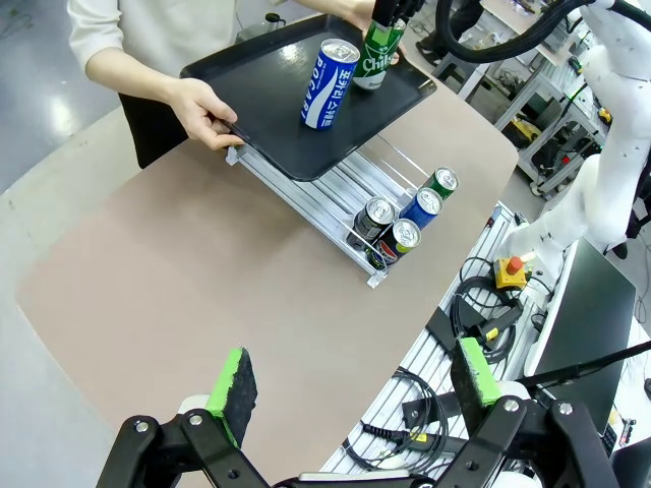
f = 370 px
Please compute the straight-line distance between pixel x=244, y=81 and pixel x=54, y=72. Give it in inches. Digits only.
83.0

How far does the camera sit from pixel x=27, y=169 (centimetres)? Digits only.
141.3

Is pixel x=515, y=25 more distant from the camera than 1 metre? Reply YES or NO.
YES.

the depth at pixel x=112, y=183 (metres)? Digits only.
1.525

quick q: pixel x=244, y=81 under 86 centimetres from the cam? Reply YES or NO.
YES.

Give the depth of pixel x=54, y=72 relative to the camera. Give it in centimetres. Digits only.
168.6

